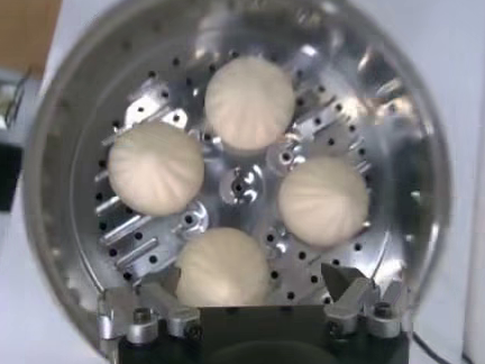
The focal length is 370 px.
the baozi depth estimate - 287 millimetres
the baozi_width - 73 millimetres
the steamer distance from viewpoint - 266 millimetres
